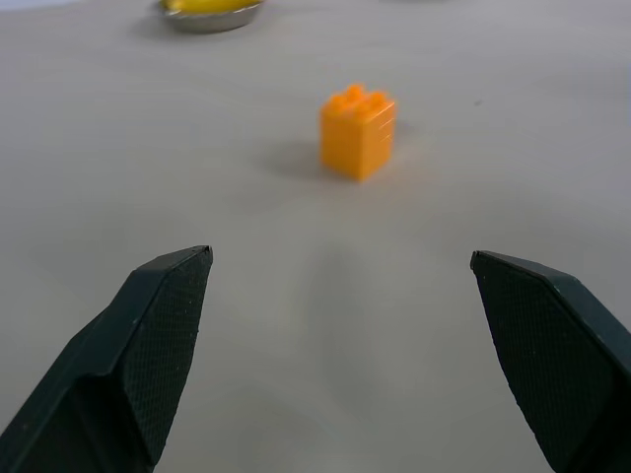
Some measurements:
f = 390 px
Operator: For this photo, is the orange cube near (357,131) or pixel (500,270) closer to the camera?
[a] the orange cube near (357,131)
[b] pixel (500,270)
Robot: b
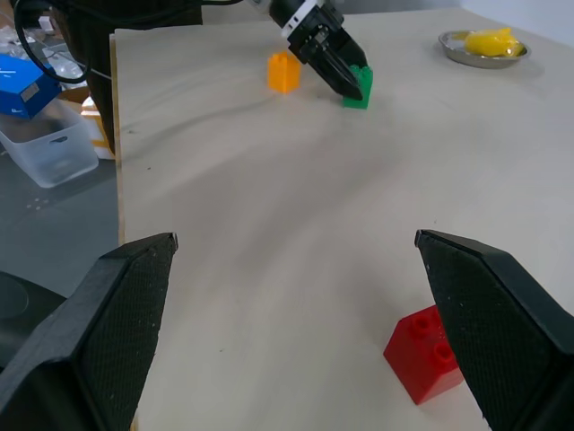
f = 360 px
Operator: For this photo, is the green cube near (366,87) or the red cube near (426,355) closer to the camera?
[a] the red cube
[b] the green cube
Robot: a
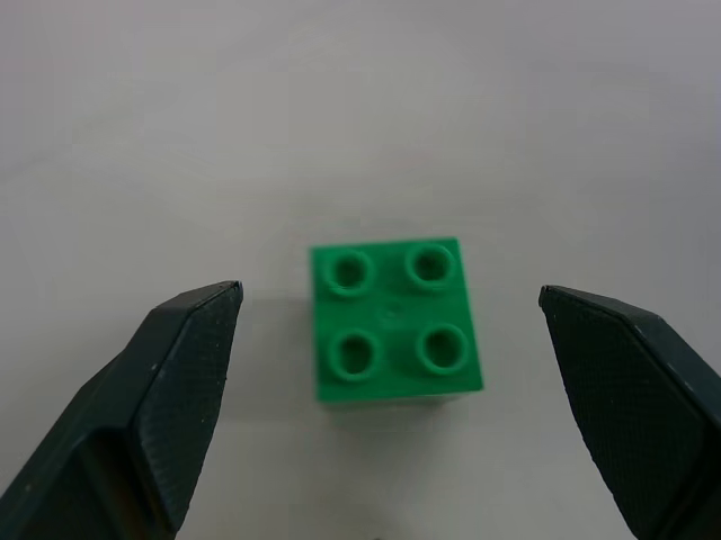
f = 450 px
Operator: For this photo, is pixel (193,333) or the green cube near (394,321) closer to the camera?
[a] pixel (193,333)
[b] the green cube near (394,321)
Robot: a
